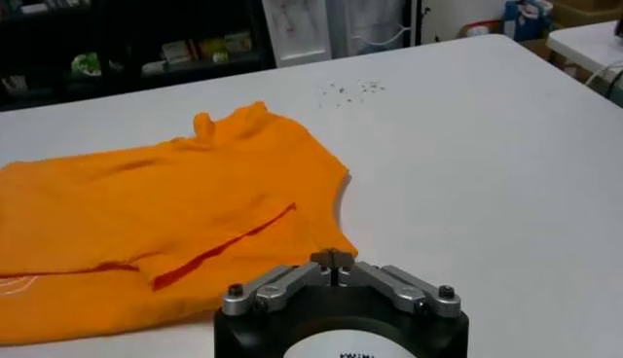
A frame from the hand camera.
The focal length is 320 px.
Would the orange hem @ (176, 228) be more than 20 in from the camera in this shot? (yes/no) No.
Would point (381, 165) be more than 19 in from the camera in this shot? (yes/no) No.
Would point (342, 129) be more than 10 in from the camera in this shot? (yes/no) Yes.
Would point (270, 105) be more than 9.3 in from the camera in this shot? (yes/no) Yes.
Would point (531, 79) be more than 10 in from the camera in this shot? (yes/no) Yes.
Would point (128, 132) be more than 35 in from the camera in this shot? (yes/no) No.
